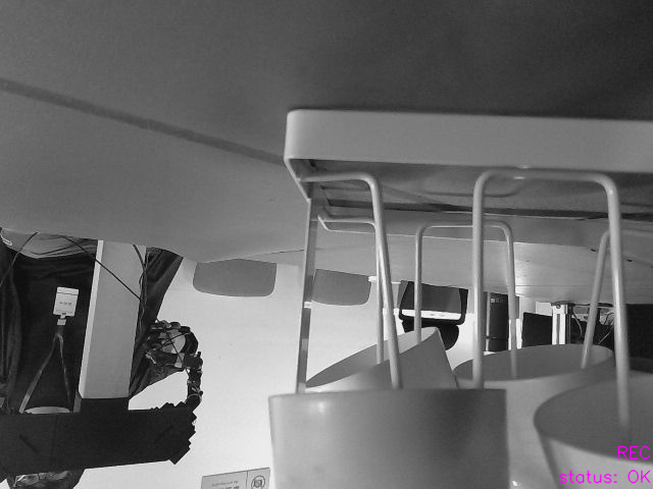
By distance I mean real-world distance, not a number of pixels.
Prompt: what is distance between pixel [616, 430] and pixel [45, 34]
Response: approx 8 in

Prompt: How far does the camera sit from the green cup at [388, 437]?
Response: It's about 4 in away.

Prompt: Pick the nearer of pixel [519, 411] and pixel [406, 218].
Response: Pixel [519, 411].

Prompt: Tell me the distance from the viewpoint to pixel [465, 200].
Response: About 9 in from the camera.

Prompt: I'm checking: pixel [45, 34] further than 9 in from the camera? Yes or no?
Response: no

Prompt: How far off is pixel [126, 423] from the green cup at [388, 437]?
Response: About 45 in, straight-line.

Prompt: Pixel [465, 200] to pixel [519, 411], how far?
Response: About 4 in, straight-line.

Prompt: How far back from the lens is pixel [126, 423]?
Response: I'd estimate 42 in.

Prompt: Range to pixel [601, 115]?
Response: 5 in, roughly.

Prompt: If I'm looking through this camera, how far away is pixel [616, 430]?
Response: Depth: 6 in.

